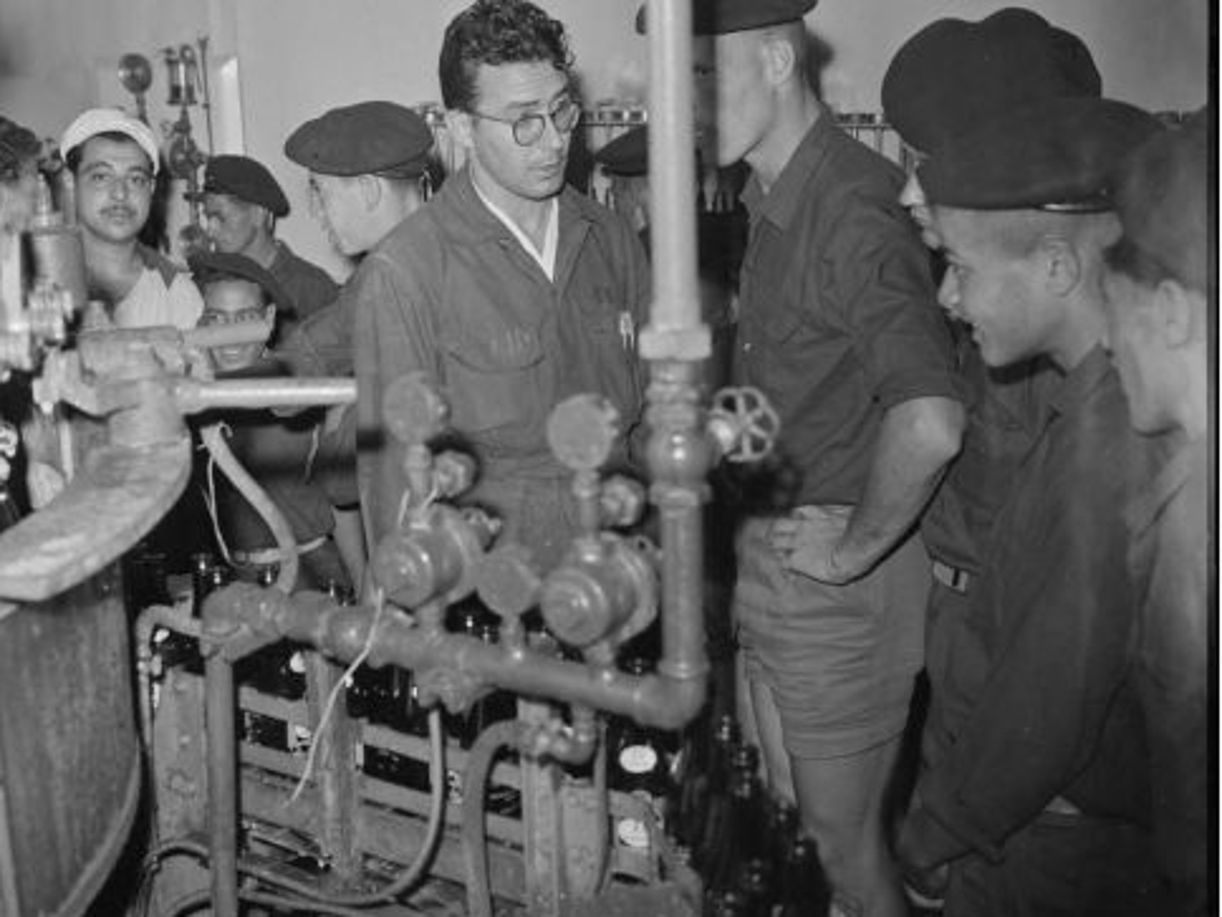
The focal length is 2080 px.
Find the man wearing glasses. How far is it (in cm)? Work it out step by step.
Position in the image: (503, 284)
Opposite edges: (503, 536), (518, 1)
Size in pixels = √((518 - 503)² + (536 - 1)²) = 535 px
True size ≈ 78.6 cm
Distance = focal length · true size / size in pixels = 2080 · 78.6 / 535 = 305.6 cm
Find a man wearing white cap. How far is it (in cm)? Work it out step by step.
Position in the image: (122, 218)
Opposite edges: (92, 109), (152, 324)
Size in pixels = √((152 - 92)² + (324 - 109)²) = 223 px
True size ≈ 40.7 cm
Distance = focal length · true size / size in pixels = 2080 · 40.7 / 223 = 379.6 cm
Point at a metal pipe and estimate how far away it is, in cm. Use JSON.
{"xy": [672, 109], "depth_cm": 191.8}
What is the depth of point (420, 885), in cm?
249.0
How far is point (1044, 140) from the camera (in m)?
2.49
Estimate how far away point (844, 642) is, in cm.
317.5
